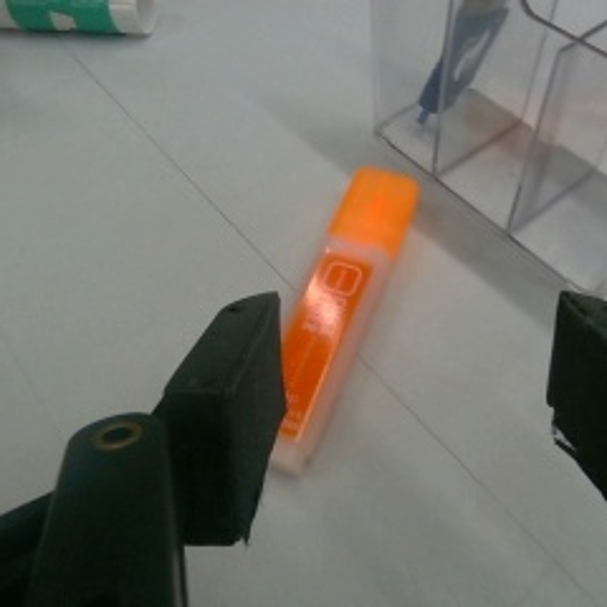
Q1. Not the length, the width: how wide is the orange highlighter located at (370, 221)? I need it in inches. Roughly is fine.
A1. It measures about 1 inch.

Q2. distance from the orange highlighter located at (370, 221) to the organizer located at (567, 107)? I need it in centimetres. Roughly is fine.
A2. I get 7 centimetres.

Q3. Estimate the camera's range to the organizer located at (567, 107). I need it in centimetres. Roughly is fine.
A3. The camera is 16 centimetres from the organizer located at (567, 107).

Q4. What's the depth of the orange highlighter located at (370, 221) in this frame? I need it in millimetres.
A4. Roughly 199 millimetres from the viewpoint.

